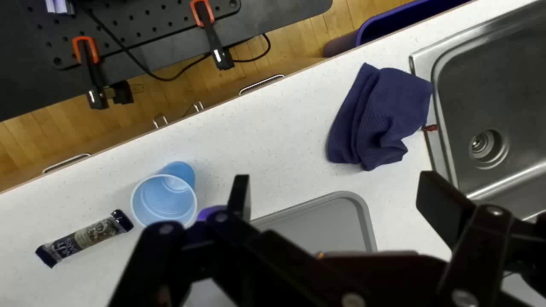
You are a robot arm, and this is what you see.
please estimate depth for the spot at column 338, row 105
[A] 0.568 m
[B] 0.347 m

A

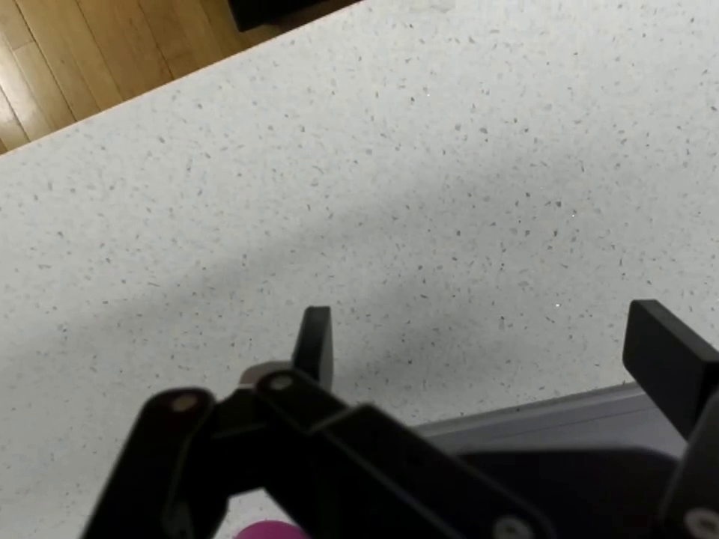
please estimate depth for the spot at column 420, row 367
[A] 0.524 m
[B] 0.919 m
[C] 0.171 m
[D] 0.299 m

D

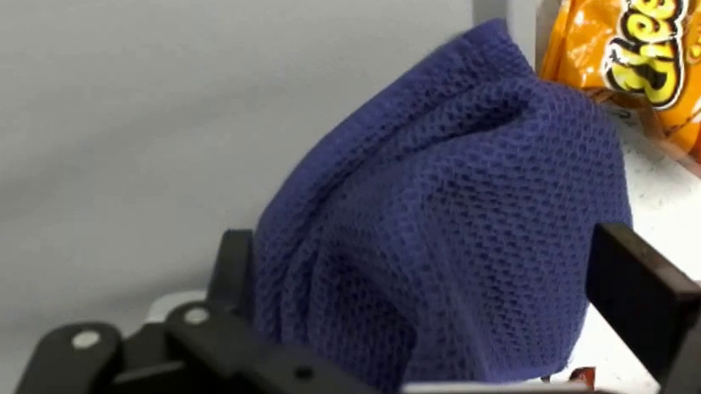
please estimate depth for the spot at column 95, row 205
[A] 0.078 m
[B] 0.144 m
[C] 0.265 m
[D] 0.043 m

C

